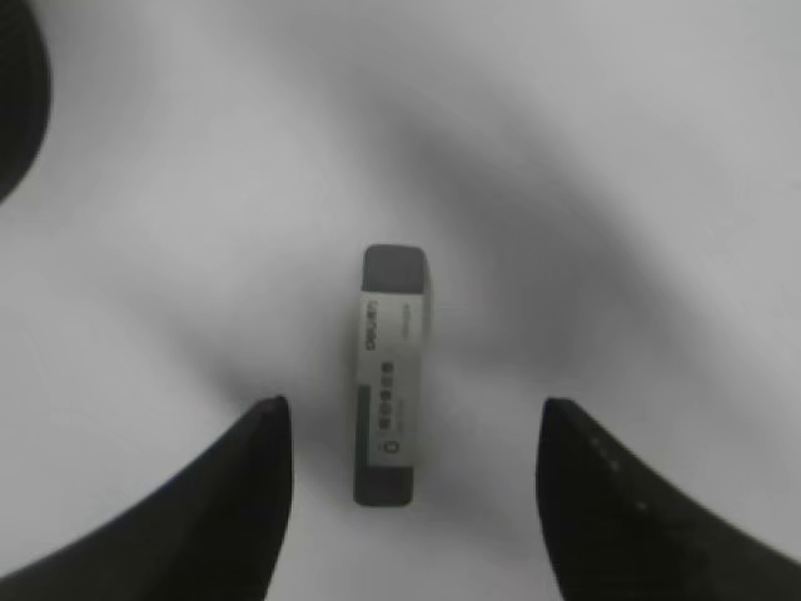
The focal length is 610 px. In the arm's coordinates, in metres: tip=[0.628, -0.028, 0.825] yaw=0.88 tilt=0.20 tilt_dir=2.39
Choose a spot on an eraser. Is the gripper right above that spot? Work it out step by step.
Eraser: pixel (392, 377)
Spot straight below the gripper: (410, 393)
Gap right in the picture ≈ -0.005 m
Gap up in the picture ≈ 0.004 m
Picture right, in the arm's axes = (cos(yaw), sin(yaw)) = (cos(0.88), sin(0.88)) = (0.637, 0.771)
Picture up, in the arm's axes = (-sin(yaw), cos(yaw)) = (-0.771, 0.637)
Move = gap right × picture right + gap up × picture up = -0.005 × (0.637, 0.771) + 0.004 × (-0.771, 0.637) = (-0.006, -0.001) m
Goal = tip + move = (0.628, -0.028) + (-0.006, -0.001) = (0.622, -0.029) m
Length of the move = √((-0.006)² + (-0.001)²) = 0.006 m
Lined up (within 0.02 m)? 0.006 < 0.02, so yes
